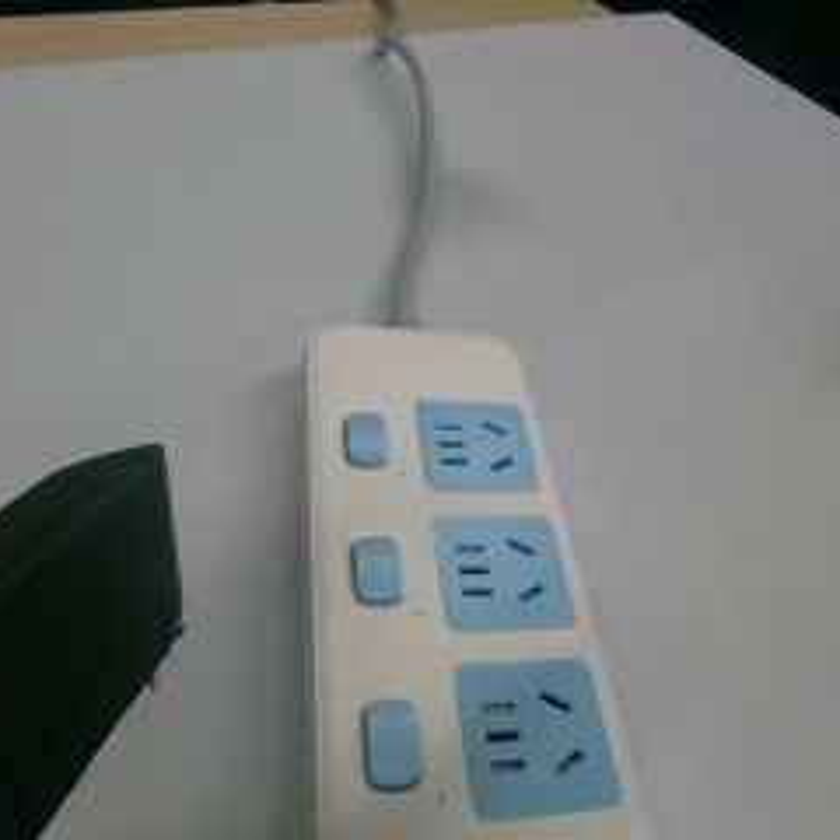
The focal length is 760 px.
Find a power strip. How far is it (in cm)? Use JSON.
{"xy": [467, 740], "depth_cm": 16.7}
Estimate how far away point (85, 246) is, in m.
0.280
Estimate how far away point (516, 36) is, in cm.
51.3
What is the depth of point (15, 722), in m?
0.061
